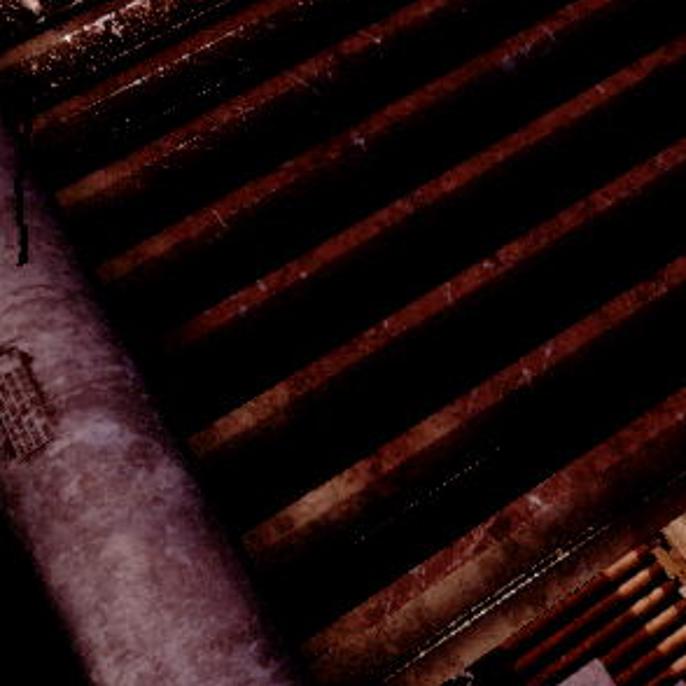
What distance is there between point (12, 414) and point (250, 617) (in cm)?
109

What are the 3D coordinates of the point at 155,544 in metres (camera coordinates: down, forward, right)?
(0.67, 2.53, -0.61)

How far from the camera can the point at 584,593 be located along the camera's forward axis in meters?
17.6

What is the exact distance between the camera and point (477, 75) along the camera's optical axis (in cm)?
385

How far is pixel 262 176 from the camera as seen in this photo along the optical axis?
379cm

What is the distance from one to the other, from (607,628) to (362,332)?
16639mm

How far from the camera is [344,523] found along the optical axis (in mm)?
3224

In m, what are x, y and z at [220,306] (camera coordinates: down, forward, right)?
(-0.17, 3.57, -0.56)

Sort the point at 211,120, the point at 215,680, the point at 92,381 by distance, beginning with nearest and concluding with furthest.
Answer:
the point at 215,680
the point at 92,381
the point at 211,120

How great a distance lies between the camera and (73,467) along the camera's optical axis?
8.61 ft

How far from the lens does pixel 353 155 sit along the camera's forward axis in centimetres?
381

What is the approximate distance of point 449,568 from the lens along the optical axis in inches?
120

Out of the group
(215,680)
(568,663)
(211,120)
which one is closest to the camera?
(215,680)

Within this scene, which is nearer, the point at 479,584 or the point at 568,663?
the point at 479,584

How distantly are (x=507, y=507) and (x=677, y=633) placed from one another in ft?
55.3

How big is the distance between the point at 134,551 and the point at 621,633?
1766cm

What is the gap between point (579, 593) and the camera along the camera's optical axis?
17608mm

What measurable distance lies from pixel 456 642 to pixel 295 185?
2.28 metres

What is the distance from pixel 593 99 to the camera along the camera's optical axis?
3.72 m

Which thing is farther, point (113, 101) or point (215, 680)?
point (113, 101)

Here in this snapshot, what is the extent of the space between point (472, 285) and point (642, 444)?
40.8 inches

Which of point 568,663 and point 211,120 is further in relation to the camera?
point 568,663

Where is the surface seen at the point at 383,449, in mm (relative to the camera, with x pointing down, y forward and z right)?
(463, 3241, 192)
